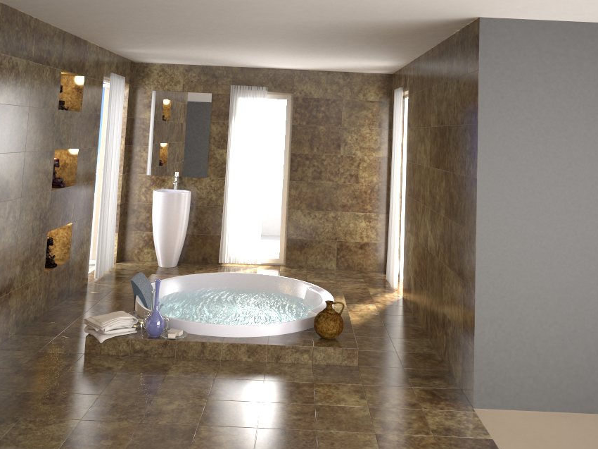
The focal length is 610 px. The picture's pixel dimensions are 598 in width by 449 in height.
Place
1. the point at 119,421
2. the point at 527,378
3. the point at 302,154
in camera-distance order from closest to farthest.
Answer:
the point at 119,421, the point at 527,378, the point at 302,154

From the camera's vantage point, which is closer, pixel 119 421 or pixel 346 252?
pixel 119 421

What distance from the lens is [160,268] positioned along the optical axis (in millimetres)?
7634

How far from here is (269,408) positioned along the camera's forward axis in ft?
13.4

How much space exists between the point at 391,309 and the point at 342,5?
3.46 meters

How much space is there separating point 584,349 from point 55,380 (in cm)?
341

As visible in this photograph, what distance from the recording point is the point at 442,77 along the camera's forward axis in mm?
4916

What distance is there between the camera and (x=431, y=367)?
487 centimetres

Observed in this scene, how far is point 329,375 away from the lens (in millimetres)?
4631

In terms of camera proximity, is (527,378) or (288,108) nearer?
(527,378)

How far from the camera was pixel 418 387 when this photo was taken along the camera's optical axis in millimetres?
4501

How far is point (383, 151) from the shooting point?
7790mm

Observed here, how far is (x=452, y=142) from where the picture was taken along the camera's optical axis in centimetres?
463

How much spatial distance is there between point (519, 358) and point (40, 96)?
4087 millimetres

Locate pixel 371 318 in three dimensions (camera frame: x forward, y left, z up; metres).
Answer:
(6.02, -0.68, -0.83)

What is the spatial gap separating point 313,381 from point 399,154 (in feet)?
10.4

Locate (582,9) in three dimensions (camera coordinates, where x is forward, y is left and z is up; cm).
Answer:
(350, -173, 128)

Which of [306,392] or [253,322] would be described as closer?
[306,392]

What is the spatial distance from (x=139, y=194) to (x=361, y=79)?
320 cm

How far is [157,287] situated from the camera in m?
4.81

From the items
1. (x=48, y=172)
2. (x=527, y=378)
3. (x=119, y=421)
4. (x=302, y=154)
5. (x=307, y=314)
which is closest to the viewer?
(x=119, y=421)

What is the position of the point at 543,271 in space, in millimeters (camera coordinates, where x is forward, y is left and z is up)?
(4100, -1576, -290)

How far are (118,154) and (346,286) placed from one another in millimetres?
3050
